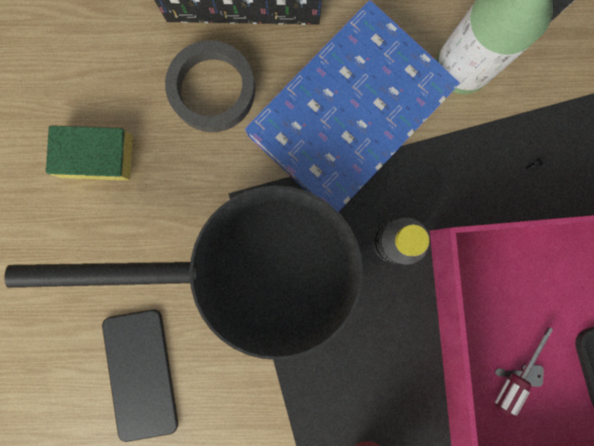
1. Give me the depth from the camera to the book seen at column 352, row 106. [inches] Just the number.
21.2
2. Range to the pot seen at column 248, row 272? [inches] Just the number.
22.0
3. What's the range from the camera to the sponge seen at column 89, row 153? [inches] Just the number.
21.1
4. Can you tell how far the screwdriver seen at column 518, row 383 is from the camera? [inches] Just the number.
20.8
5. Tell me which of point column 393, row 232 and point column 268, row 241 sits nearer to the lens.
point column 393, row 232
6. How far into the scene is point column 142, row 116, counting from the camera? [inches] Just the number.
22.6
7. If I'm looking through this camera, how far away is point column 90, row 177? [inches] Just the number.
21.7
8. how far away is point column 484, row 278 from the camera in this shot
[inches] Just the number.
22.0
